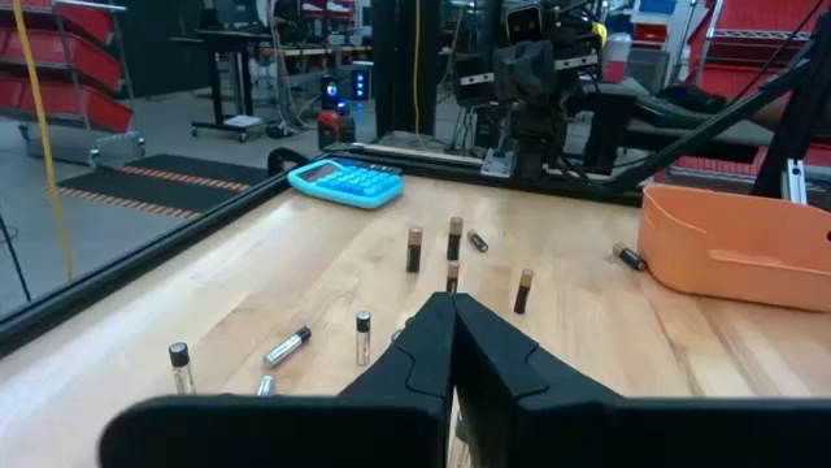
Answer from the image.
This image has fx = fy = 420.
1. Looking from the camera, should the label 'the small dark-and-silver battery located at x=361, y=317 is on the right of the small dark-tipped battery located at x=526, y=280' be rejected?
yes
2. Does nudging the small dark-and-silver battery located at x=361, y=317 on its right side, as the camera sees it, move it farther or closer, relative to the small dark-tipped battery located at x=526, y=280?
farther
